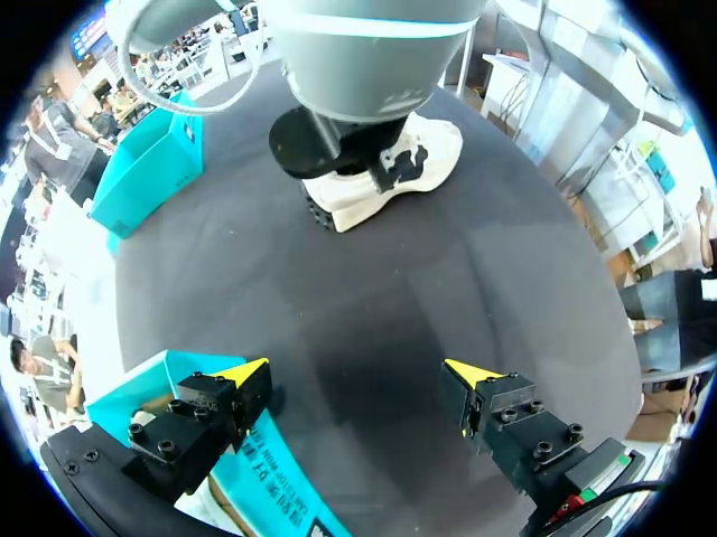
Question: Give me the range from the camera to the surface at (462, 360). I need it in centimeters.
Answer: 26.2

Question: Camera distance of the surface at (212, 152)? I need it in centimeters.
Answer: 43.7

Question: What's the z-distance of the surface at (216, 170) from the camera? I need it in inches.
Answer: 16.1

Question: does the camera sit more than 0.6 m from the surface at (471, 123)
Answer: nope

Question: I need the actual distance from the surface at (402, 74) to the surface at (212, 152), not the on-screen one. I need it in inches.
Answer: 21.6

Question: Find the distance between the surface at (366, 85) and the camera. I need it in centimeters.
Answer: 9.0

